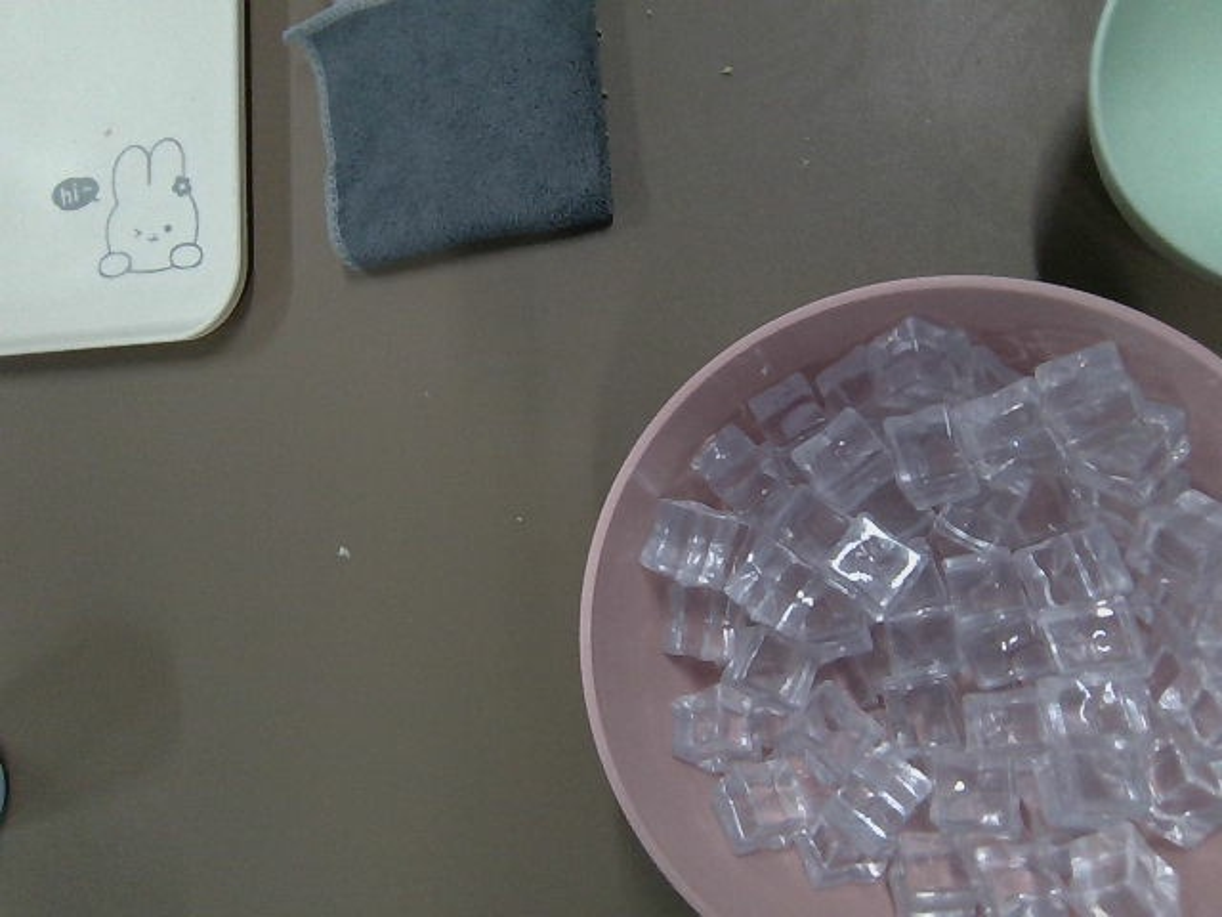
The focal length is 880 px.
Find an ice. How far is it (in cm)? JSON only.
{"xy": [694, 545], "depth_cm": 28.4}
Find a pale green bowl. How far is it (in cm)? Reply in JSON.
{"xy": [1156, 62], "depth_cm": 29.0}
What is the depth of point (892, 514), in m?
0.274
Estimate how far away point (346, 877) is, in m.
0.385
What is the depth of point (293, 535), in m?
0.397
